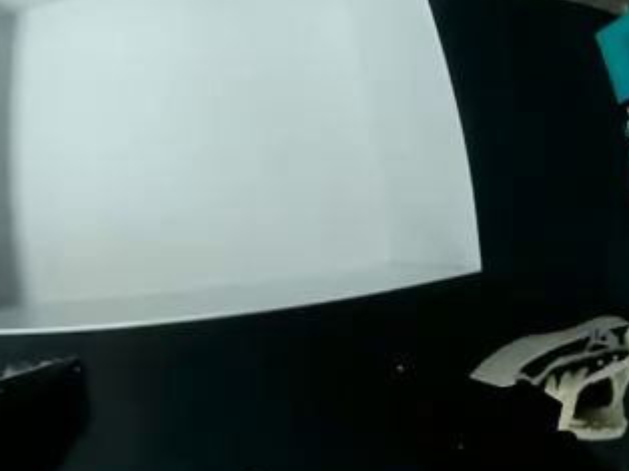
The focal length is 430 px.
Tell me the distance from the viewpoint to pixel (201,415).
330 millimetres.

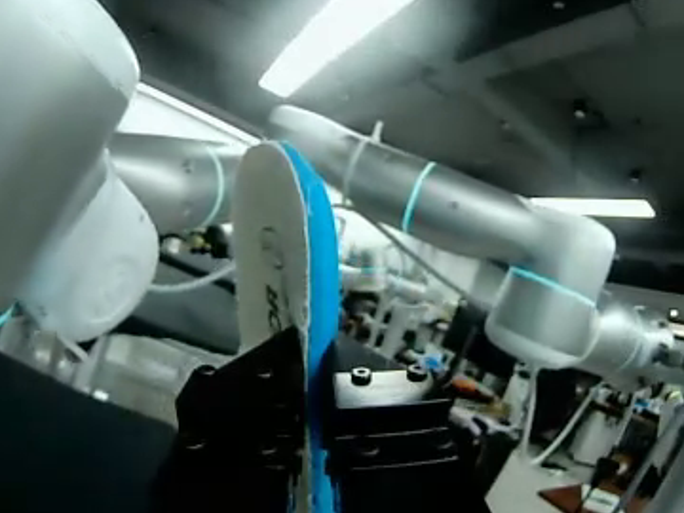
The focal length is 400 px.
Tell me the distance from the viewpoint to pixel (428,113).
3417 millimetres.

